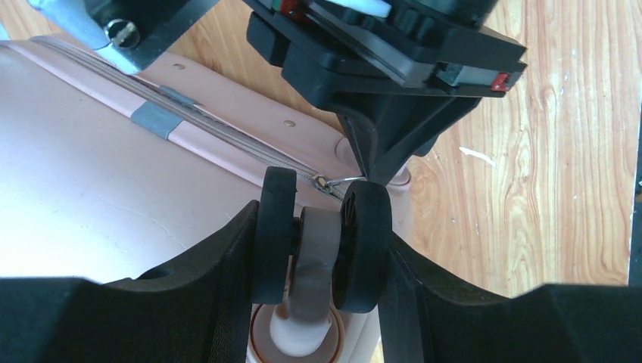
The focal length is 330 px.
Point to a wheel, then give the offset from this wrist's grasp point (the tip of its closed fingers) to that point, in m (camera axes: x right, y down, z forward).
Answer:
(368, 249), offset (0.015, 0.003, -0.039)

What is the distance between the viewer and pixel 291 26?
0.317 feet

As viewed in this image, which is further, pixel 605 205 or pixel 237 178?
pixel 605 205

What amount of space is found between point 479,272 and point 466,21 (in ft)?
1.000

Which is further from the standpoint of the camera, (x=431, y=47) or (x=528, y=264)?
(x=528, y=264)

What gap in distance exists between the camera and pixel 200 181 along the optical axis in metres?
0.189

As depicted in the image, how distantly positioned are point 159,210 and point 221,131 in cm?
6.4

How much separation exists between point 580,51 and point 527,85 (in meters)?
0.038

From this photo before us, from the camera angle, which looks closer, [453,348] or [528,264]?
[453,348]

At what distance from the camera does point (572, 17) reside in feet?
0.737

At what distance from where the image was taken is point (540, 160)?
27.3 centimetres

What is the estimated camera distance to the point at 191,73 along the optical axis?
302mm

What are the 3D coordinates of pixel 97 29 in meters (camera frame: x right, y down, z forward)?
(-0.046, -0.031, 0.065)

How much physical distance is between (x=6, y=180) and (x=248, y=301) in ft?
0.622

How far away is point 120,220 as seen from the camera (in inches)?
6.92

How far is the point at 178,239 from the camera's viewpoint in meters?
0.172

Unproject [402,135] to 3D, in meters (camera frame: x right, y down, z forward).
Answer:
(0.038, -0.025, 0.165)

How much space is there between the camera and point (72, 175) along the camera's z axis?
0.188 meters
